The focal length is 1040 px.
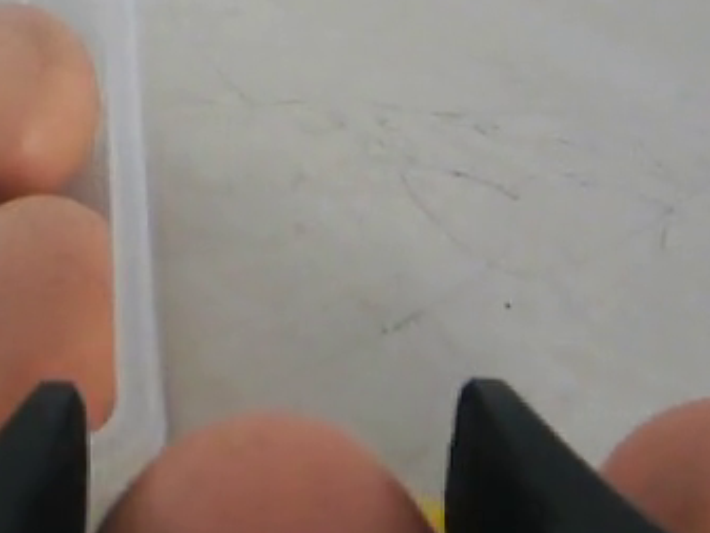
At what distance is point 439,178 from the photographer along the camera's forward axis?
0.898 ft

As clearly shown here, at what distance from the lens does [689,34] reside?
0.311m

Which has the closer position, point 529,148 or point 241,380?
point 241,380

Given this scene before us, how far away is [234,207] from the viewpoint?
0.879ft

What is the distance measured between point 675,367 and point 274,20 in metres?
0.167

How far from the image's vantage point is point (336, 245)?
0.258m

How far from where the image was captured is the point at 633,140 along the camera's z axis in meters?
0.281

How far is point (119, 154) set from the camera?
0.624 feet

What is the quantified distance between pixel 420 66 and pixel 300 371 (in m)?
0.115

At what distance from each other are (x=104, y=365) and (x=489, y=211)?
11.6cm

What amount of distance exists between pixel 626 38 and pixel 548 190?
7.2 cm

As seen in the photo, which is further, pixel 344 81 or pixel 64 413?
pixel 344 81

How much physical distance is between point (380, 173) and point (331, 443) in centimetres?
17.3

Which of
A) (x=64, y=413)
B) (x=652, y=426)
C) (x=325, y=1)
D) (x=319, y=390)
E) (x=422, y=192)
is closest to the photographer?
(x=64, y=413)

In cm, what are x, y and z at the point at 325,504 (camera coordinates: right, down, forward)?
(-0.3, 2.2, 9.9)

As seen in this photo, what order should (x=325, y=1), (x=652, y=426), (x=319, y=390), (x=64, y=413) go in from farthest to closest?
(x=325, y=1)
(x=319, y=390)
(x=652, y=426)
(x=64, y=413)

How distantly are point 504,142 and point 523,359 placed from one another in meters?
0.073

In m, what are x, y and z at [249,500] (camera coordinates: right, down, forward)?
(-0.010, 0.021, 0.098)

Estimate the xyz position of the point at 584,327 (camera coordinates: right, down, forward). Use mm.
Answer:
(51, 13, 239)

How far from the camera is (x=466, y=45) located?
0.313 metres

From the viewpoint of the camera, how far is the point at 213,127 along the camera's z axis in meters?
0.291

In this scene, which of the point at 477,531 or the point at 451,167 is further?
the point at 451,167

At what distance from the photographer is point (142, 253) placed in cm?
17.6
